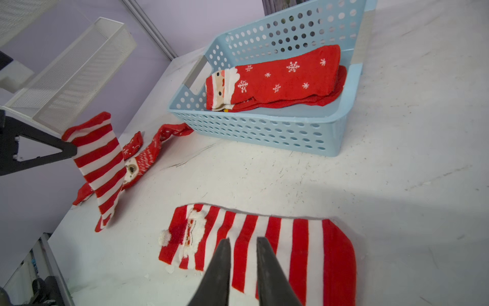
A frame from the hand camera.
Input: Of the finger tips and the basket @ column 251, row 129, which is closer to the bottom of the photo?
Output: the finger tips
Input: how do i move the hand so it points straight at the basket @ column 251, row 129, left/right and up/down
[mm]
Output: right by 12 mm / up by 6 mm
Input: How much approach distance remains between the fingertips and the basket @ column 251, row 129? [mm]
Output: roughly 160 mm
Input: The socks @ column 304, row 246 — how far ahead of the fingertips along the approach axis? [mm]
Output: roughly 54 mm
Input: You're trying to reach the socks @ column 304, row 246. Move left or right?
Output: right
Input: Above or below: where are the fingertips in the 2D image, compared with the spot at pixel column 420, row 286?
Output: above
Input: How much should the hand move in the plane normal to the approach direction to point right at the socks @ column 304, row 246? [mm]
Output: right by 64 mm / down by 74 mm
